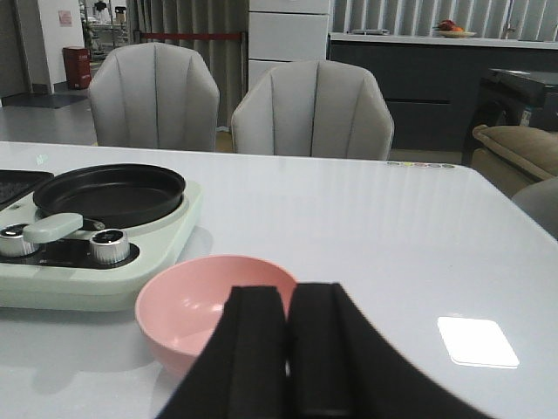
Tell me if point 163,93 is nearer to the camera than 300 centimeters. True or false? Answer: true
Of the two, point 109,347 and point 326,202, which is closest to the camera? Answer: point 109,347
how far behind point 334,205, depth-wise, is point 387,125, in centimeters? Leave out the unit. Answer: 52.8
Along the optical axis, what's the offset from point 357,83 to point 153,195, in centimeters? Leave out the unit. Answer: -75.7
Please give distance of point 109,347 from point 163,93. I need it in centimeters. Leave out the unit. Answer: 153.2
